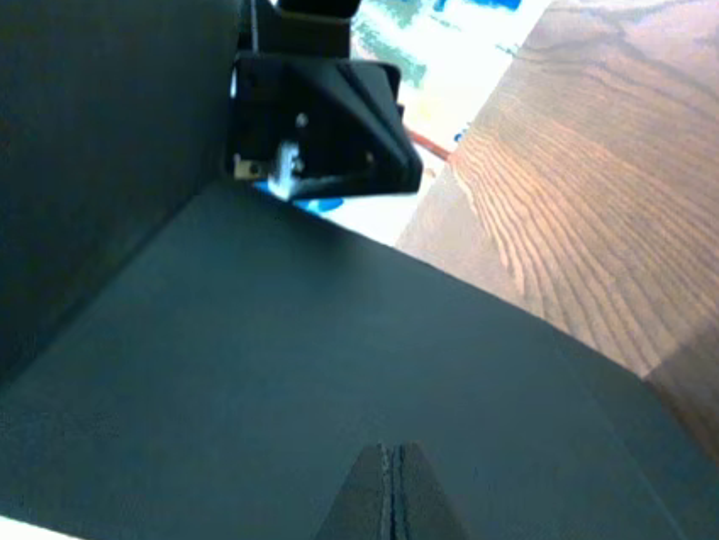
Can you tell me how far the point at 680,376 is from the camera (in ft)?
0.933

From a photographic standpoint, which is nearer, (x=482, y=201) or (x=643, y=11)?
(x=643, y=11)

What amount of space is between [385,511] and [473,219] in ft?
2.100

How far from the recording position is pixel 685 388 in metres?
0.279

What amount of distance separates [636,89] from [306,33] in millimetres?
346

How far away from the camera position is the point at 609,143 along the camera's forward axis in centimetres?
47.1

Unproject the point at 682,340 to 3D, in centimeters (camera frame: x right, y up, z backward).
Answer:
(18.0, -3.9, -29.6)

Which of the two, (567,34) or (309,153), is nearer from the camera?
(309,153)

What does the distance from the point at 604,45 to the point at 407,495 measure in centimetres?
62.9

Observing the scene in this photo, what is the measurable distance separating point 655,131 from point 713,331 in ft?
0.656

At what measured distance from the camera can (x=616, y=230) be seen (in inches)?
15.85

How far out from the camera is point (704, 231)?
0.319 metres

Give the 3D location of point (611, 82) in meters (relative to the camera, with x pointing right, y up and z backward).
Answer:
(0.245, 0.182, -0.526)

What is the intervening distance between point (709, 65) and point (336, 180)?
1.058 ft

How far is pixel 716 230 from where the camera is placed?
31.1cm

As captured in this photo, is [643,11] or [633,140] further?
[643,11]

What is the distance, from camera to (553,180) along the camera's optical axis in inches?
21.20

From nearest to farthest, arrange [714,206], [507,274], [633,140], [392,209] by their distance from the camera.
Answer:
[714,206] < [633,140] < [507,274] < [392,209]

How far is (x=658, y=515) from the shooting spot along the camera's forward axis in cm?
16.7

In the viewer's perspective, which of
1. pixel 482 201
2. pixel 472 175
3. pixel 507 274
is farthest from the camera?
pixel 472 175

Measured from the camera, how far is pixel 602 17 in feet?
2.039

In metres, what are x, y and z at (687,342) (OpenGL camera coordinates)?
(0.180, -0.040, -0.292)

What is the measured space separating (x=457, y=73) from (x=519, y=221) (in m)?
0.625
